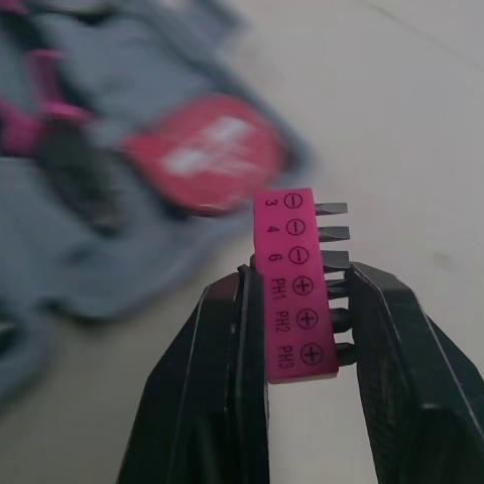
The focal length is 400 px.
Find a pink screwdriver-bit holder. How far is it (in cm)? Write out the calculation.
Location: (292, 293)
Endpoints: (283, 190), (304, 379)
Size in pixels = sqrt((304 - 283)**2 + (379 - 190)**2) = 190 px
Real size ~ 4.7 cm
Depth = focal length * real size / size in pixels = 400 * 4.7 / 190 = 9.9 cm
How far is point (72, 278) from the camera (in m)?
0.15
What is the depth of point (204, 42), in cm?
22.2
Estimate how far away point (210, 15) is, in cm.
23.5
